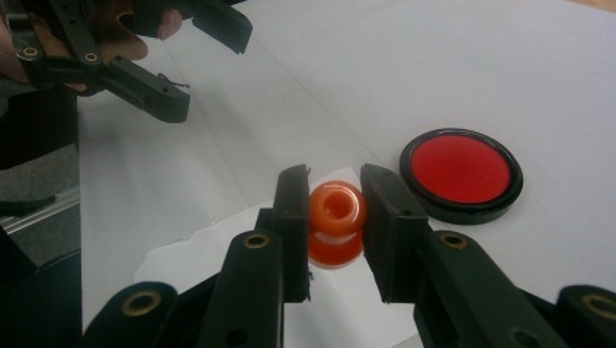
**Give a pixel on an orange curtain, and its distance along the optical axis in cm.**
Orange curtain not found

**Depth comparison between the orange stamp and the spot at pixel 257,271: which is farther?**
The orange stamp

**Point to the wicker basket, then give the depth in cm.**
Not in view

